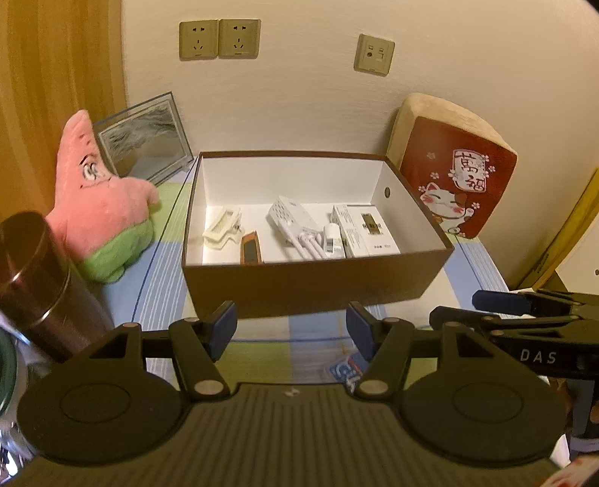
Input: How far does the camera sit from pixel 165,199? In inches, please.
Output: Roughly 19.9 in
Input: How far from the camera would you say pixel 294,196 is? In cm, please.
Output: Roughly 52.7 cm
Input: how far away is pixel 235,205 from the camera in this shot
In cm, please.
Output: Roughly 51.4 cm
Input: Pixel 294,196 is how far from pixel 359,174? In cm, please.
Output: Roughly 13.2 cm
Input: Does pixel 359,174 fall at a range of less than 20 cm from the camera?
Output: No
